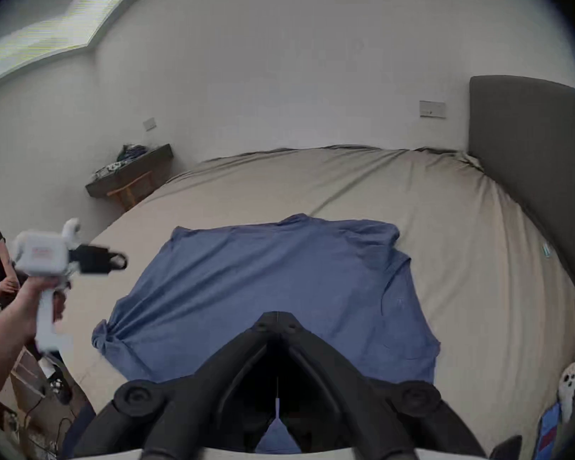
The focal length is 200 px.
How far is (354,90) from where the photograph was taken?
926mm

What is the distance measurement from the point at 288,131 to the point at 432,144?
2.996 feet

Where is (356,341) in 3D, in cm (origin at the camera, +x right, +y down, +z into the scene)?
(11.0, 17.2, 27.3)

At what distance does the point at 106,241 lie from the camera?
2.319 feet

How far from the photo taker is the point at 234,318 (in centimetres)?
34.2

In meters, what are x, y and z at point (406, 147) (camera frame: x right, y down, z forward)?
(0.722, -0.496, 1.022)

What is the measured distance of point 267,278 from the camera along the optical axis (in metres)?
0.412

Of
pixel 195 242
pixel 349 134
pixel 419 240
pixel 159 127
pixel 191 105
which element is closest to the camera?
pixel 419 240

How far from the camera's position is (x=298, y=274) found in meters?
0.408

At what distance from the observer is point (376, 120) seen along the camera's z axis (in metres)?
0.992

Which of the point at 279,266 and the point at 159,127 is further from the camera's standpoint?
the point at 159,127

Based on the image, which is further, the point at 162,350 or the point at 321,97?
the point at 321,97

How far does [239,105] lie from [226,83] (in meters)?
0.188

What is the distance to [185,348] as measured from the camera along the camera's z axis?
294mm

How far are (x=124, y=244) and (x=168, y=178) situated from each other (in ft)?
4.429

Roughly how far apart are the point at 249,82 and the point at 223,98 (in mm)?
221

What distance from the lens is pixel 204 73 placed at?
1047mm

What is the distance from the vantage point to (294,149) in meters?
1.261

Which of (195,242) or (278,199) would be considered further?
(278,199)

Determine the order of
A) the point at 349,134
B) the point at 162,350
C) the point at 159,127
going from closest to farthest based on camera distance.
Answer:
the point at 162,350
the point at 349,134
the point at 159,127

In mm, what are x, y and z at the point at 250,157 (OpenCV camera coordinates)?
(-244, -479, 1263)

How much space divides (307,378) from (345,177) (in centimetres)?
78.0

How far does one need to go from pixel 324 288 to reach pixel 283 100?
1.151m
